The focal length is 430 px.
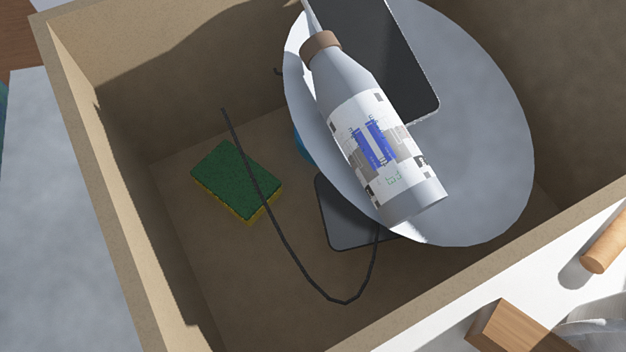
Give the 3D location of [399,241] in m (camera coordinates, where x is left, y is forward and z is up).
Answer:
(-0.091, 0.460, -0.069)

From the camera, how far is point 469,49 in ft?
1.422

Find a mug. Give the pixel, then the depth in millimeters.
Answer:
(597, 311), 384 millimeters

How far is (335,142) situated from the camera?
33.3cm

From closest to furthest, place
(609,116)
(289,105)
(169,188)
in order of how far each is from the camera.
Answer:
(289,105) < (609,116) < (169,188)

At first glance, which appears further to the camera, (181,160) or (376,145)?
(181,160)

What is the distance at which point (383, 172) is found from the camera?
27.8cm

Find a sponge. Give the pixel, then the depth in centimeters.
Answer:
(236, 182), 46.0 centimeters

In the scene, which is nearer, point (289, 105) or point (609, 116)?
point (289, 105)

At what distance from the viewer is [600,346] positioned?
376 millimetres

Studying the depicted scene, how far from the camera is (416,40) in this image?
422mm

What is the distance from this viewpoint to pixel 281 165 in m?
0.498

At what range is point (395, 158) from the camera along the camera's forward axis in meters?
0.277

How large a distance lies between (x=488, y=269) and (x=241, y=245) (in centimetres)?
28.4

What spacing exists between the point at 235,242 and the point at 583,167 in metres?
0.356

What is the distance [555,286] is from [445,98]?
225 mm

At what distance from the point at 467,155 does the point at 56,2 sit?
0.674m

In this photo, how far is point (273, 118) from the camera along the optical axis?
1.728 ft

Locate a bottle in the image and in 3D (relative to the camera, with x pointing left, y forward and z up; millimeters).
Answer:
(369, 133), at (-37, 282, 28)

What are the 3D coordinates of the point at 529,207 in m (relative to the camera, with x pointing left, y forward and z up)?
(-0.239, 0.478, -0.035)
